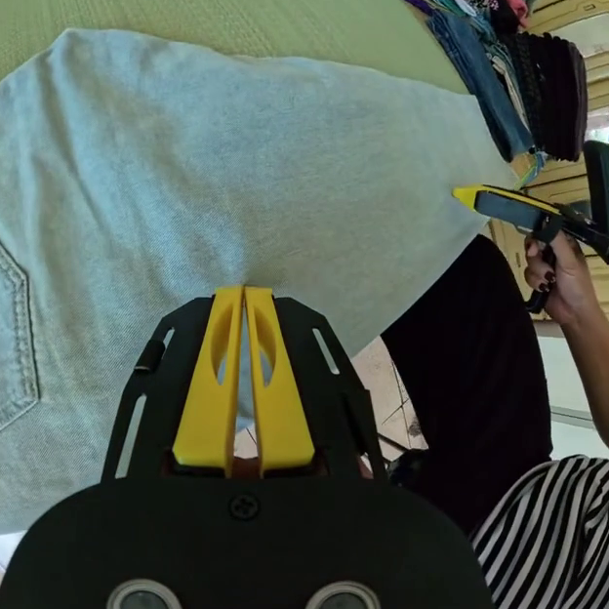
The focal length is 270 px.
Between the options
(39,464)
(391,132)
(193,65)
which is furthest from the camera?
(391,132)

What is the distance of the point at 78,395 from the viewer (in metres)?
0.16

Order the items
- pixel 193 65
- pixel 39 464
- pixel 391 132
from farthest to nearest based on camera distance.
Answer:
1. pixel 391 132
2. pixel 193 65
3. pixel 39 464

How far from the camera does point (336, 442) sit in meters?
0.07

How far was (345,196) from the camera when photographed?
0.28 metres

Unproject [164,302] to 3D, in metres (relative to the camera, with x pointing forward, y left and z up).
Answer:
(0.196, 0.109, 0.002)

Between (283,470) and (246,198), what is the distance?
0.22 meters

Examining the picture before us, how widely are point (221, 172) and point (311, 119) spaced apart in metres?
0.12

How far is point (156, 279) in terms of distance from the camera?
0.631 feet

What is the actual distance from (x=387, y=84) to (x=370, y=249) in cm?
26.1

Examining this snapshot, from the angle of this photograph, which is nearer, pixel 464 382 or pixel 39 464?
pixel 39 464

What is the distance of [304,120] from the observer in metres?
0.25

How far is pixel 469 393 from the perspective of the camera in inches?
14.72

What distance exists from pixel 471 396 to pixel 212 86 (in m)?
0.51

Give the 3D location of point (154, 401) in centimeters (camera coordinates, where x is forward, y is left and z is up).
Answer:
(6.8, 4.2, -2.8)

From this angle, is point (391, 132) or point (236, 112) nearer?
point (236, 112)

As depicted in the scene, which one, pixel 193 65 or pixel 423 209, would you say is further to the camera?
pixel 423 209

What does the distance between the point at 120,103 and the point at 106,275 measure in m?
0.16

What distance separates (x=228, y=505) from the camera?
47mm

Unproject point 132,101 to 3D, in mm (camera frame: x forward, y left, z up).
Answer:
(170, 143, 184)

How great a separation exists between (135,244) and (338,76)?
313 mm

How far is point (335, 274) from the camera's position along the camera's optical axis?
26.9cm

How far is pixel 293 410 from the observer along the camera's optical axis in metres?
0.07
